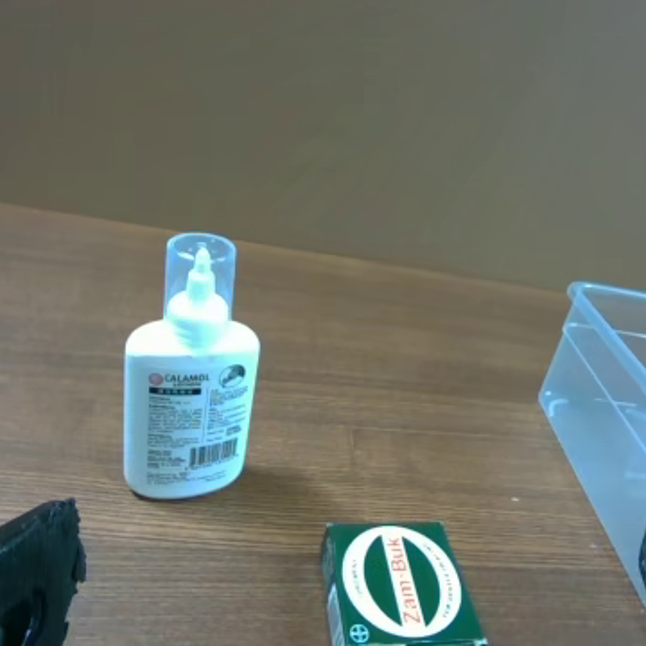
<question>As seen from the camera, a string stretched from the bottle at (191, 350) to the gripper would run in which direction, right or left?</question>
<answer>Right</answer>
<question>Hit the bottle at (191, 350) sideways toward the nearest side edge of the frame. Which way is that, right or left?</question>
<answer>Left</answer>
